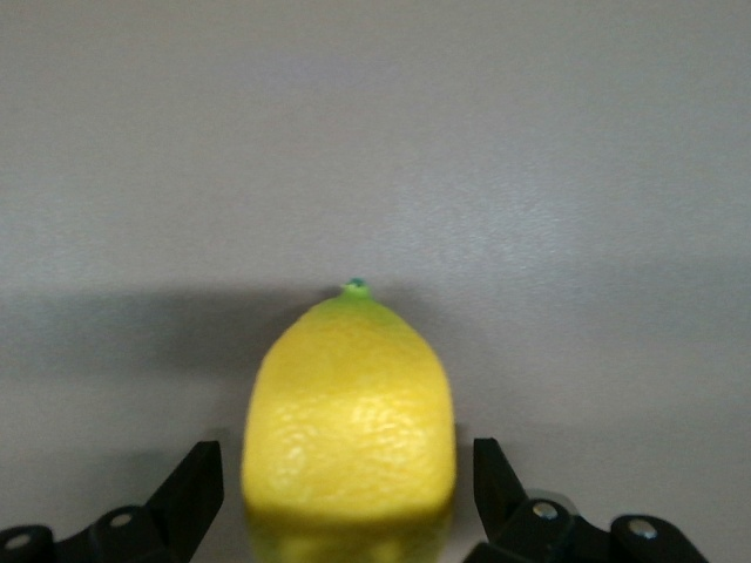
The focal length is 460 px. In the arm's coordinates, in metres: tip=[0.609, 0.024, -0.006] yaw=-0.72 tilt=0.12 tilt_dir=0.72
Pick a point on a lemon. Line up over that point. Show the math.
Lemon: pixel (350, 448)
Going straight down, the gripper lands at: (348, 448)
Error right in the image ≈ 0.003 m
Error up in the image ≈ 0.020 m
Image right, in the arm's axes = (cos(yaw), sin(yaw)) = (cos(-0.72), sin(-0.72)) = (0.752, -0.659)
Image up, in the arm's axes = (-sin(yaw), cos(yaw)) = (0.659, 0.752)
Move = error right · image right + error up · image up = 0.003 · (0.752, -0.659) + 0.020 · (0.659, 0.752) = (0.015, 0.013) m
Goal = tip + move = (0.609, 0.024) + (0.015, 0.013) = (0.624, 0.037) m
Length of the move = √(0.015² + 0.013²) = 0.01985 m
Already lined up (within 0.02 m)? 0.01985 < 0.02, so yes
